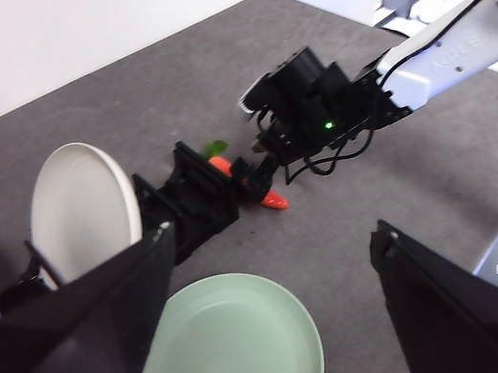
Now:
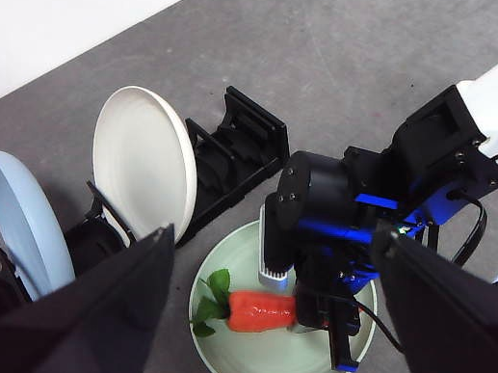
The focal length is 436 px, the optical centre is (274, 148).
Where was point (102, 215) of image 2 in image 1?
[39, 276]
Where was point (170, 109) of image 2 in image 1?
[116, 164]
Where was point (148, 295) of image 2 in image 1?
on the gripper
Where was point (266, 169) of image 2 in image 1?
[214, 224]
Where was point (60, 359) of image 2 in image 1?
on the gripper
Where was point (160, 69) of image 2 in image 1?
[107, 122]
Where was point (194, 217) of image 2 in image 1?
hidden
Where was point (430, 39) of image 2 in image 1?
hidden
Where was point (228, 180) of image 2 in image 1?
[175, 237]
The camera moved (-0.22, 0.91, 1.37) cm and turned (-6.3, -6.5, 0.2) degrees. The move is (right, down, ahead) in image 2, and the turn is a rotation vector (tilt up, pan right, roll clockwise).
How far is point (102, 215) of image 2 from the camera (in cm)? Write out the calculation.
Same point in image 1: (39, 276)
Lens distortion: small
Without the rotation = (39, 276) rotated by (6.3, 6.5, -0.2) degrees = (105, 221)
Parallax in y = 221 - 215 = 6 px, too small to triangulate
Depth: about 56.7 cm
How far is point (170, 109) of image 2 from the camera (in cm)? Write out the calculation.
Same point in image 1: (116, 164)
Lens distortion: small
Without the rotation = (116, 164) rotated by (6.3, 6.5, -0.2) degrees = (170, 117)
Parallax in y = 117 - 109 = 8 px, too small to triangulate
Depth: about 47.3 cm
